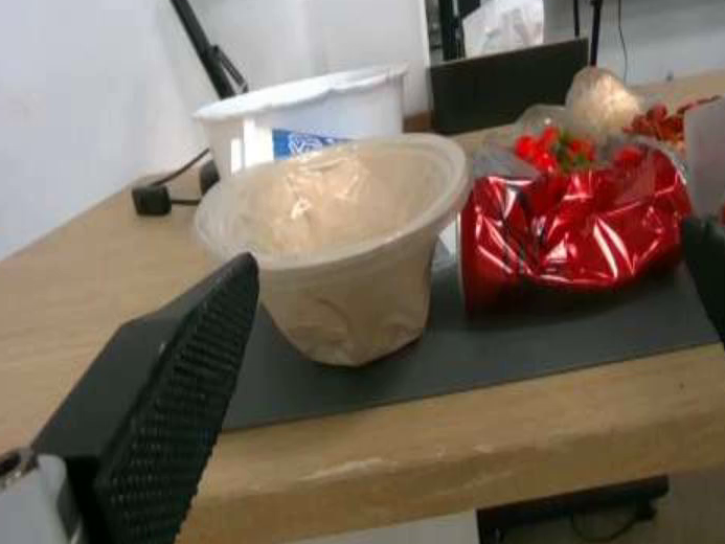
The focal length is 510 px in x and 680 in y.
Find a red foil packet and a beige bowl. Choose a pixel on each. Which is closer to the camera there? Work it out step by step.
Red foil packet: at (588, 229), depth ≈ 27.2 cm
Beige bowl: at (340, 224), depth ≈ 34.4 cm
Depths: 27.2 < 34.4
Closer: red foil packet
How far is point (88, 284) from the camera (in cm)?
43.9
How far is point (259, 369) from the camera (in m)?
0.270
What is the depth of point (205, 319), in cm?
9.2
